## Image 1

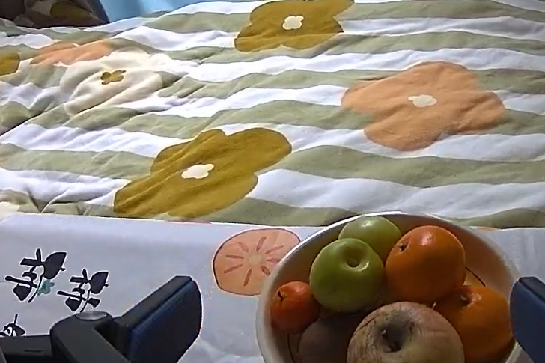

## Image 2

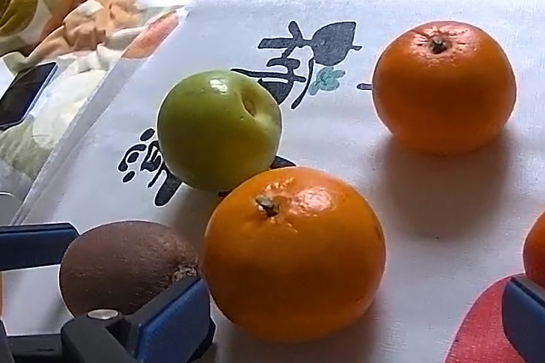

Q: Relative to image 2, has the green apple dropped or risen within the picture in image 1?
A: dropped
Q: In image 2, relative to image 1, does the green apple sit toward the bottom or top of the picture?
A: top
